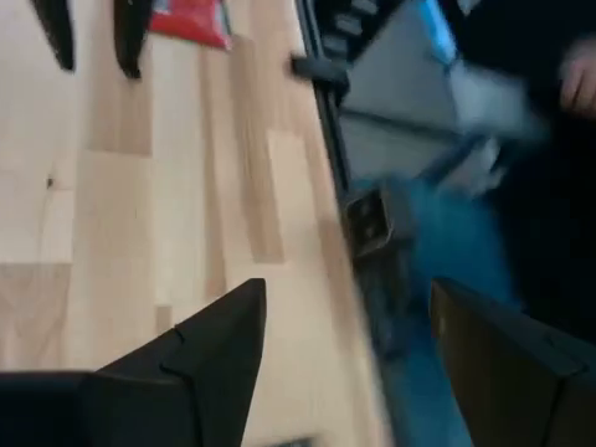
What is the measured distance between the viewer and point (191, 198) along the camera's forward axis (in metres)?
0.27

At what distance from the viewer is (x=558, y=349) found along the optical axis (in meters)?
0.06

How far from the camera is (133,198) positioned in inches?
9.98

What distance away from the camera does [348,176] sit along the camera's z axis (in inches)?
13.66

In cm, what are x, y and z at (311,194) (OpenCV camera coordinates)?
(1.1, -2.3, 32.0)

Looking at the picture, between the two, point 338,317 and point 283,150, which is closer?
point 338,317

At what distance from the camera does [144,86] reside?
291 millimetres

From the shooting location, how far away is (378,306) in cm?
29.1

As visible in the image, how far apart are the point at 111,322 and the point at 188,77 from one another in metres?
0.19

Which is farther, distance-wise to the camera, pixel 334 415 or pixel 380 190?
pixel 380 190

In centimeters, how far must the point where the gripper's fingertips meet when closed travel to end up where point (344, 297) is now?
18.9

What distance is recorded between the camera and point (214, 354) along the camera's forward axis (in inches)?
2.66

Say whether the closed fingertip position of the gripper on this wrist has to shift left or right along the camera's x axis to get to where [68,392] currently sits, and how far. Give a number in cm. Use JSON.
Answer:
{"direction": "left", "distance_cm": 3.4}

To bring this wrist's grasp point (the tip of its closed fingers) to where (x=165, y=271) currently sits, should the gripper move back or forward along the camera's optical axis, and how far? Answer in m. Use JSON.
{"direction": "forward", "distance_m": 0.135}

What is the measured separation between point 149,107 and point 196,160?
5.0 cm

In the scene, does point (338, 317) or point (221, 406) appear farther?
point (338, 317)

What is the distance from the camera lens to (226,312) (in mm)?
83

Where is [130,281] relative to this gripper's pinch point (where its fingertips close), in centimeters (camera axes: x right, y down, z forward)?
(-11.0, 1.3, 12.3)

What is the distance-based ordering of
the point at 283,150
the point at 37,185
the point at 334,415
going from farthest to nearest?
the point at 283,150 → the point at 334,415 → the point at 37,185

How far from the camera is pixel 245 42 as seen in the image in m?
0.36

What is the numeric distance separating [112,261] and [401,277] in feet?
0.60

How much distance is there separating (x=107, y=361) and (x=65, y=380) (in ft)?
0.65

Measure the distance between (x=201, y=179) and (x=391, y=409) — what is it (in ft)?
0.68

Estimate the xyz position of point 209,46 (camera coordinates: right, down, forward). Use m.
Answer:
(-0.073, -0.146, 0.336)

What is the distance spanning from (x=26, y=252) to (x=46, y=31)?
114 mm

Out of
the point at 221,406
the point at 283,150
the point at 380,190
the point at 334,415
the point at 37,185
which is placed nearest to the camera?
the point at 221,406

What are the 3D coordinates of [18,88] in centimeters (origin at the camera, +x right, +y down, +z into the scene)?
(-17.0, -8.2, 24.9)
